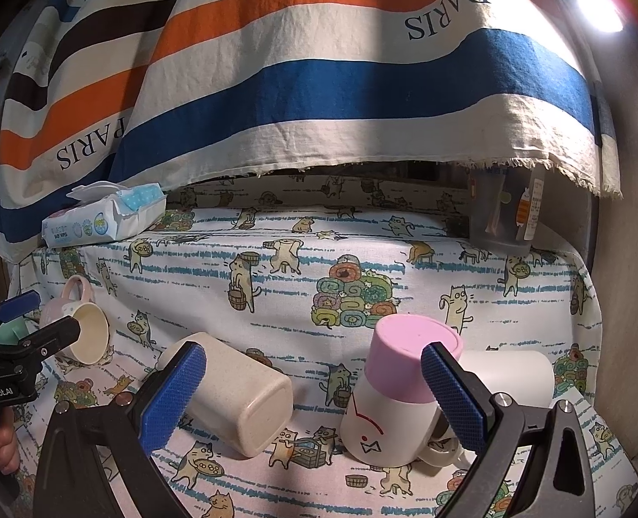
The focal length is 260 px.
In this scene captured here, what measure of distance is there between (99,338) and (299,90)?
1.301ft

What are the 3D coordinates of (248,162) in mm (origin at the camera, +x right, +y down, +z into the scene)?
(-70, -96, 239)

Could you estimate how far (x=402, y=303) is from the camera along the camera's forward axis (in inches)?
8.52

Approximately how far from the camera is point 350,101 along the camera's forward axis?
0.218 meters

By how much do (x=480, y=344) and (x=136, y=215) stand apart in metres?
0.414

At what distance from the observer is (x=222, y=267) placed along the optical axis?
22.4cm

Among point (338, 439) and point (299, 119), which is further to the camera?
point (299, 119)

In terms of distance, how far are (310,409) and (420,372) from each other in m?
0.134

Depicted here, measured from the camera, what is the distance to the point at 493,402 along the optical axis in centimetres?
6.1

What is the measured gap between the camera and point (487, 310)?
0.696 ft

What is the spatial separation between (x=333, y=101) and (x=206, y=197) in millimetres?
248

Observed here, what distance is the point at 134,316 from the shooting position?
0.834 feet

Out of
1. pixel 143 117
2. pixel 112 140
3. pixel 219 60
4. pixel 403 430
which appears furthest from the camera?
pixel 112 140

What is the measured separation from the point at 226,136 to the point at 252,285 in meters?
0.166

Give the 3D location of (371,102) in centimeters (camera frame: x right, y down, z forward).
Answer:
(5.2, -15.6, 22.1)

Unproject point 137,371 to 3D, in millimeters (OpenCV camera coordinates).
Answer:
(-218, 133, 235)

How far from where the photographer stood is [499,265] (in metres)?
0.207

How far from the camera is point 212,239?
236mm

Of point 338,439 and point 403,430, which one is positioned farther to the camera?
point 338,439

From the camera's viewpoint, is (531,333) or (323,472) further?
(531,333)

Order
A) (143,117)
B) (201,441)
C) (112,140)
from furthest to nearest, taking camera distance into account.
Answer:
(112,140), (143,117), (201,441)

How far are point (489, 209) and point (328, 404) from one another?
24.2cm

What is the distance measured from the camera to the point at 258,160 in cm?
23.4
